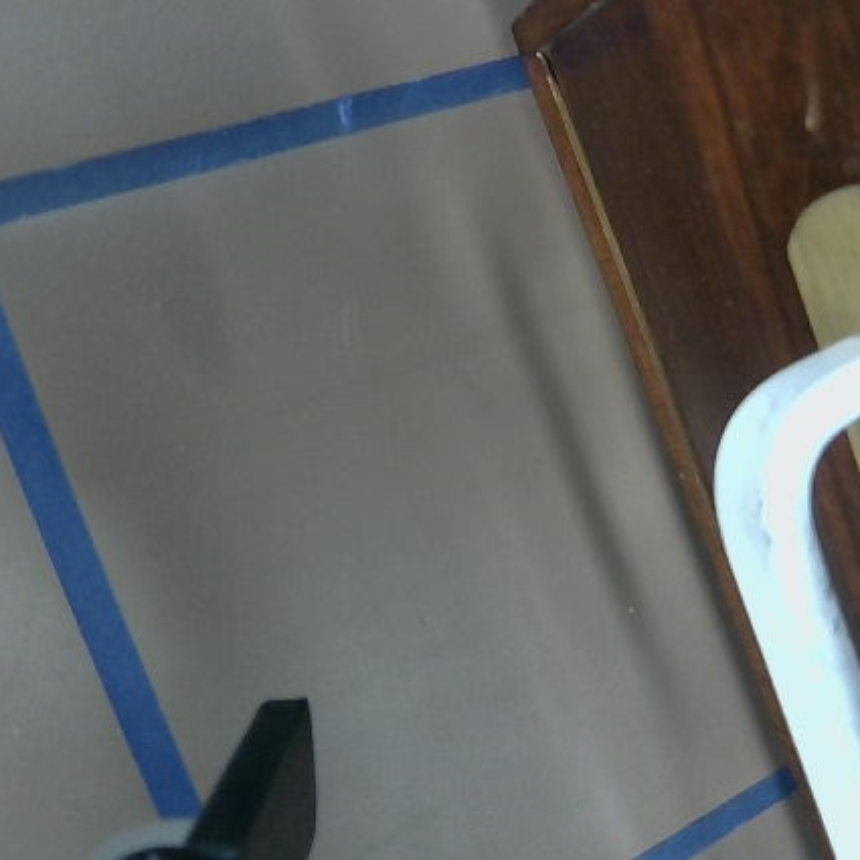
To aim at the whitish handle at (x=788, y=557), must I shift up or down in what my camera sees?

up

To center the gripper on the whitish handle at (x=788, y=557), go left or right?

right

